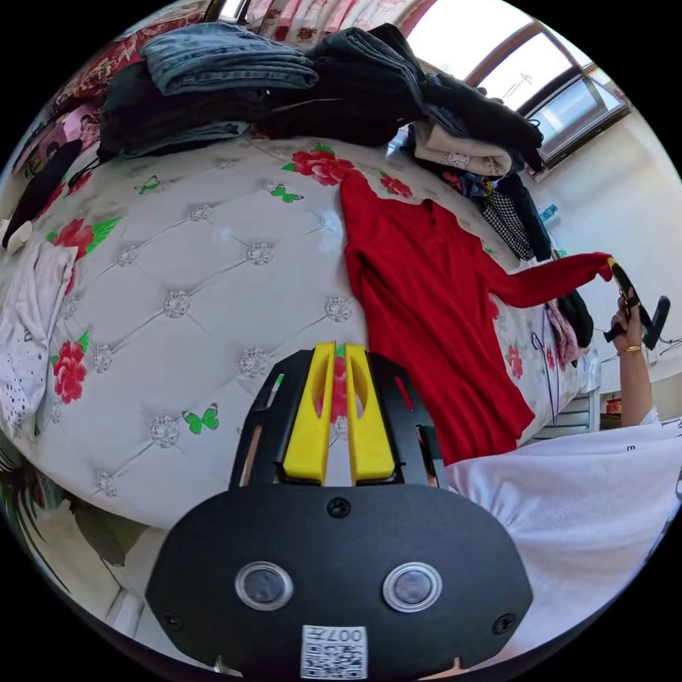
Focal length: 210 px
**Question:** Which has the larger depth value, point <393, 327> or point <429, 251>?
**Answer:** point <429, 251>

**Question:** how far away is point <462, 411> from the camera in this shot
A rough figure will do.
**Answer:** 29 centimetres

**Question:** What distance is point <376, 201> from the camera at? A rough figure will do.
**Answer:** 35 centimetres

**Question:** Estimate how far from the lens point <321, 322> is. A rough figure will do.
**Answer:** 27 centimetres

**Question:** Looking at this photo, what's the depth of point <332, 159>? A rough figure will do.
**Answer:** 38 centimetres

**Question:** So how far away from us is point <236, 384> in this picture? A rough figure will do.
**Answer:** 21 centimetres

